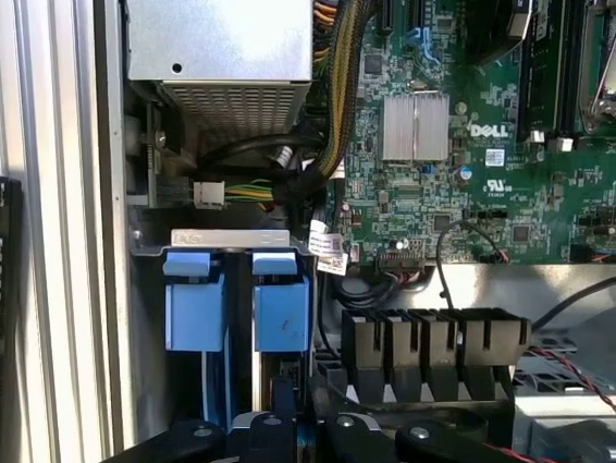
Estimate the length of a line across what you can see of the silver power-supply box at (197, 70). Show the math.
Physical size ≈ 6.2 cm
Endpoints: (128, 70), (310, 70)
Apparent size = 310 − 128 = 182 px
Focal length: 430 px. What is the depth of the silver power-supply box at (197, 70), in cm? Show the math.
Depth = focal length × physical size ÷ apparent size = 430 × 6.2 ÷ 182 = 14.6 cm
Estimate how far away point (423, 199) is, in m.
0.30
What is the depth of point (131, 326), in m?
0.15
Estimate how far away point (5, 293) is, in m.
0.30
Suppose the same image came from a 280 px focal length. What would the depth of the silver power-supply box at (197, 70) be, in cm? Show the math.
Depth = focal length × physical size ÷ apparent size = 280 × 6.2 ÷ 182 = 9.5 cm
